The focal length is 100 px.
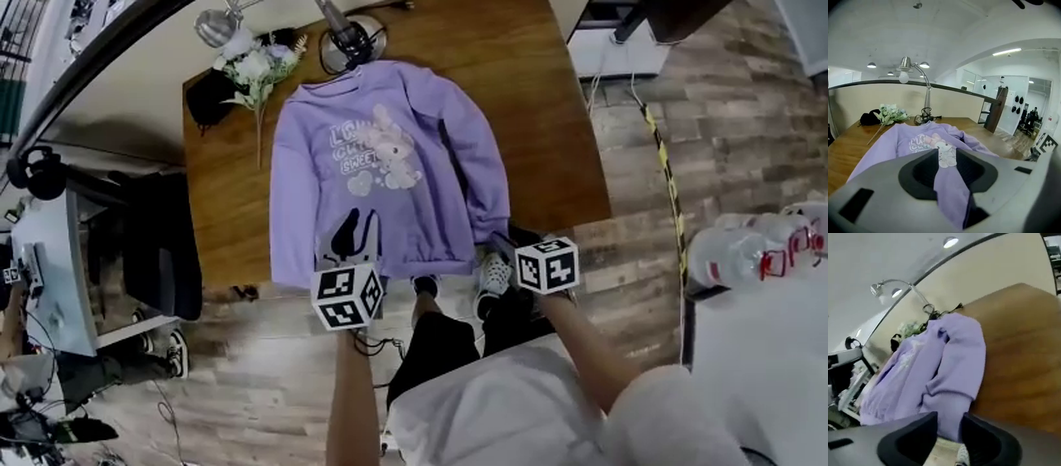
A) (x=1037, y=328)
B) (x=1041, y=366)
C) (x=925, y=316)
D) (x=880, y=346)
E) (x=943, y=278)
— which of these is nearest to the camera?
(x=1041, y=366)

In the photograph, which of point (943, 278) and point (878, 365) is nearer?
point (943, 278)

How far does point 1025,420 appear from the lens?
0.189 ft

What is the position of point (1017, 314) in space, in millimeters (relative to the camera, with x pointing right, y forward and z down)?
(164, 193, -84)

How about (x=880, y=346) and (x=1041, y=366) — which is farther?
(x=880, y=346)

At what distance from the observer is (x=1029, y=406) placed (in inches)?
2.54

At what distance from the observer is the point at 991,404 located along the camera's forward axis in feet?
0.29

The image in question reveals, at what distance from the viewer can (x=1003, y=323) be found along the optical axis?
7.70 inches

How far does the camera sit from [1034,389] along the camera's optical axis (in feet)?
0.24

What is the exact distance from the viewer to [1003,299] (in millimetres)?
316

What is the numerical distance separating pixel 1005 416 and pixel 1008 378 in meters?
0.04

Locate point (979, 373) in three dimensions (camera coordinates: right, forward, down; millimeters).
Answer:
(46, 124, 31)

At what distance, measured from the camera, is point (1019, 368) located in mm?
101

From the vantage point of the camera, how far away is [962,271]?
452 millimetres

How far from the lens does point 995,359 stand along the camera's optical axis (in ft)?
0.45

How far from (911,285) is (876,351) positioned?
1.04 meters

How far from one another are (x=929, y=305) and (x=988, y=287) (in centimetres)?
31.5

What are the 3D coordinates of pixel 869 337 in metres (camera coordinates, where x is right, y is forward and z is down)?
(-0.865, 1.026, -0.156)

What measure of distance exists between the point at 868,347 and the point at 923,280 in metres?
1.11

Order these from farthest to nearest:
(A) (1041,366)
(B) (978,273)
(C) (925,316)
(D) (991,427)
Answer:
(C) (925,316) → (B) (978,273) → (A) (1041,366) → (D) (991,427)

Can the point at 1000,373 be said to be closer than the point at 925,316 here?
Yes

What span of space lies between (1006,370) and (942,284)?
1.877ft

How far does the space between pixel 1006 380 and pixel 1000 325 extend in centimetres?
14.1
